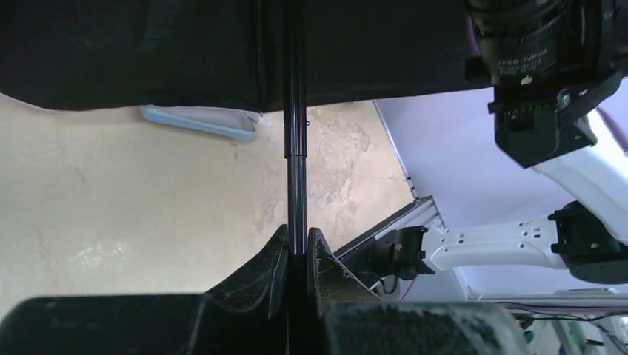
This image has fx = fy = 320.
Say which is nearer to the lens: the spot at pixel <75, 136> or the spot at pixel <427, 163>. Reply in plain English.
Looks like the spot at pixel <75, 136>.
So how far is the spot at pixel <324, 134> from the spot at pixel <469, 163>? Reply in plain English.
It comes to 361mm.
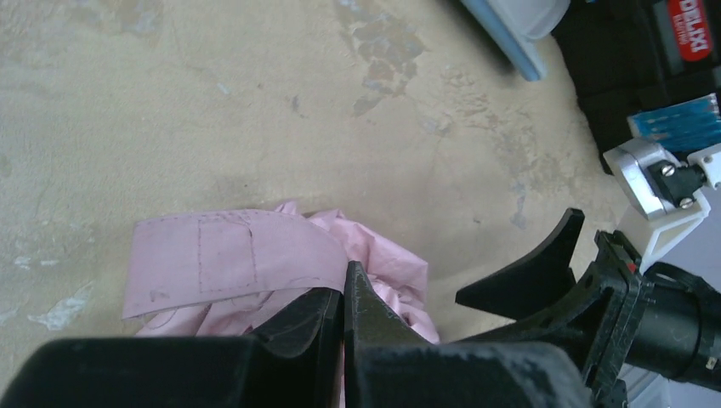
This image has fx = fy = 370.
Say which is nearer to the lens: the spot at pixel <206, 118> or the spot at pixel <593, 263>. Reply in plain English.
Looks like the spot at pixel <593, 263>.
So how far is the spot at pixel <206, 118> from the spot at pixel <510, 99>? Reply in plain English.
It comes to 351mm.
